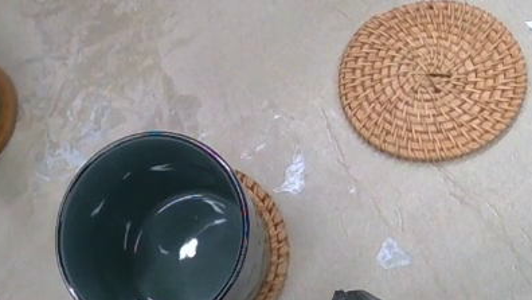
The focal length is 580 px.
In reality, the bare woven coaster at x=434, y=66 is 99 mm wide.
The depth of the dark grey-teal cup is 340 mm.
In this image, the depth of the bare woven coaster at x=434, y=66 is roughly 323 mm.
